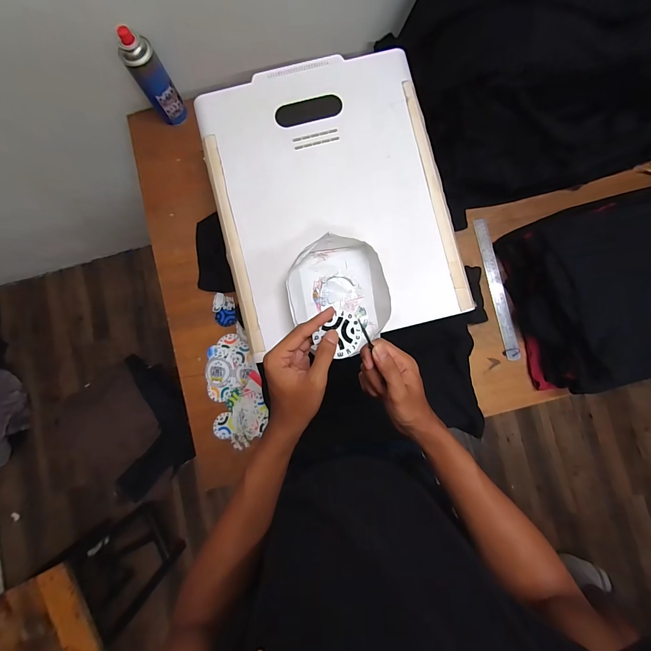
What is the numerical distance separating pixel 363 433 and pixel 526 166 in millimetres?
624

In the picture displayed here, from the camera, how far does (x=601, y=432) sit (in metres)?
1.467

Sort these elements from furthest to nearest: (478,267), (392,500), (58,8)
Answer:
1. (58,8)
2. (478,267)
3. (392,500)

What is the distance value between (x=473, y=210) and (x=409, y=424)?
56.8 centimetres

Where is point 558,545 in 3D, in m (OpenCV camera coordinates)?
(1.039, 0.979, 1.432)

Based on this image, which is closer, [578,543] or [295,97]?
[295,97]

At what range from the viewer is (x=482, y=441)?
1500mm

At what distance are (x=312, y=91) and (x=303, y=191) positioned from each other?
190mm

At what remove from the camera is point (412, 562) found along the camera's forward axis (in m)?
0.376

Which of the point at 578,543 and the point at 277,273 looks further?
the point at 578,543

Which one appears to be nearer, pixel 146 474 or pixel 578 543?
pixel 146 474

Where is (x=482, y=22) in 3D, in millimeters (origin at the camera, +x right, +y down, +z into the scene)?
(243, -469, 497)

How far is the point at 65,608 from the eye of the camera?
0.913m

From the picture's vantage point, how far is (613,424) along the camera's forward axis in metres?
1.465

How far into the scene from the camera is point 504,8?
0.468 m

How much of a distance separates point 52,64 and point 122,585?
2333 mm

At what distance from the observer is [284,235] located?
1.883ft

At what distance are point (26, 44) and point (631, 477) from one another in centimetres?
321.6

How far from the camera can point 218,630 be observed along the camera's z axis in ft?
1.049

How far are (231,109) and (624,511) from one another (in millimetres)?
2150

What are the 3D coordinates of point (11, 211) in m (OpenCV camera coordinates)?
(-1.411, -0.510, 1.442)

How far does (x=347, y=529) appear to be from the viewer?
423mm

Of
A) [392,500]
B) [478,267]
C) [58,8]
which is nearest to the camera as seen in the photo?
[392,500]
